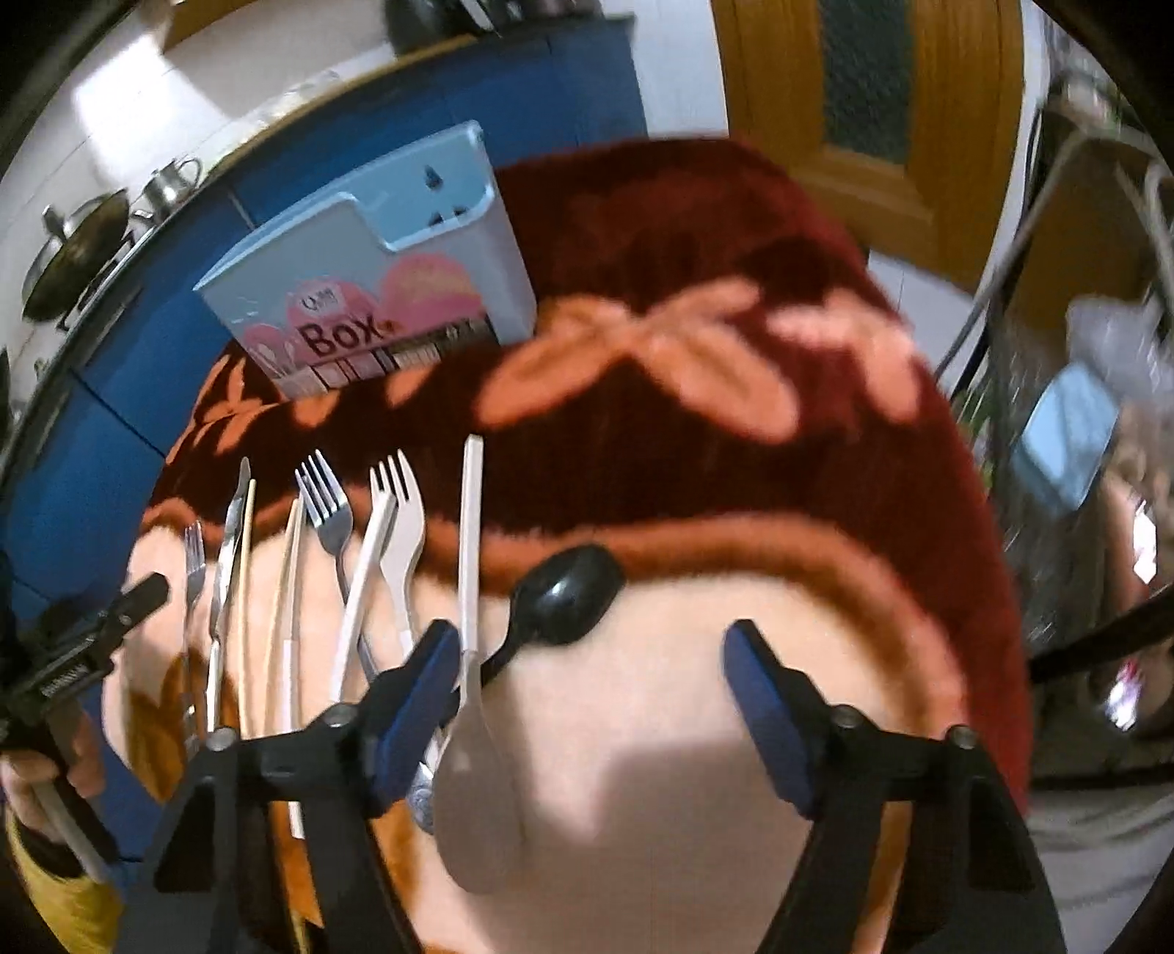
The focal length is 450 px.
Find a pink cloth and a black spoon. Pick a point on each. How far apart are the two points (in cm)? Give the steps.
Pink cloth: pixel (660, 734), depth ≈ 11.7 cm
Black spoon: pixel (564, 594), depth ≈ 13.5 cm
Difference in the image plane ≈ 4.8 cm
Depth difference = 13.5 − 11.7 = 1.8 cm
Total distance = √(difference in the image plane² + depth difference²) = √(4.8² + 1.8²) = 5.1 cm
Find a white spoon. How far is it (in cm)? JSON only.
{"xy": [475, 734], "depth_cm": 12.5}
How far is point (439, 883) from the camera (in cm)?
10.5
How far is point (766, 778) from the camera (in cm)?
10.4
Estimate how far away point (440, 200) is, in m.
0.197
